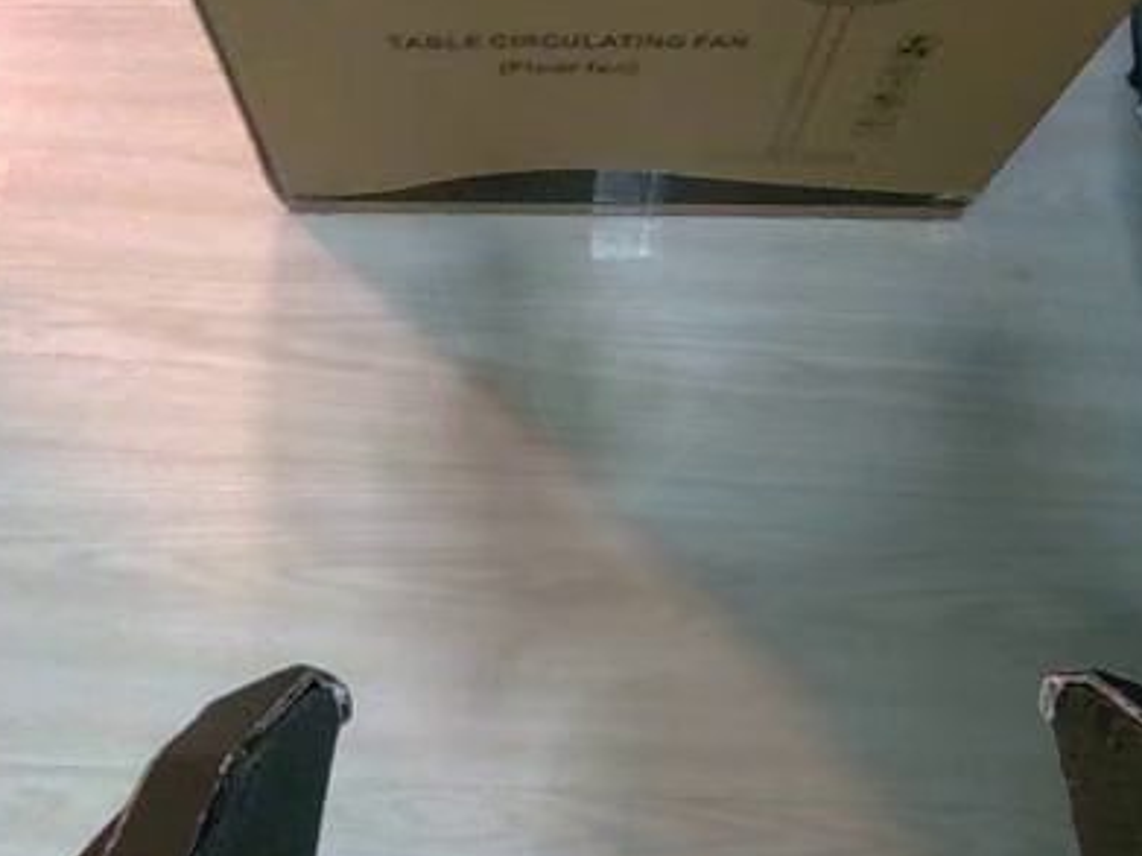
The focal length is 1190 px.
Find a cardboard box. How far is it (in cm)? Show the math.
Position in the image: (676, 33)
Endpoints: (214, 49), (1096, 49)
Size in pixels = 1096 − 214 = 882 px
Real size ≈ 39.7 cm
Distance = focal length × real size / size in pixels = 1190 × 39.7 / 882 = 53.6 cm
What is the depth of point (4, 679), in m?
0.648
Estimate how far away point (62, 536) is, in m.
0.666
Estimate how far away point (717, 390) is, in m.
0.714
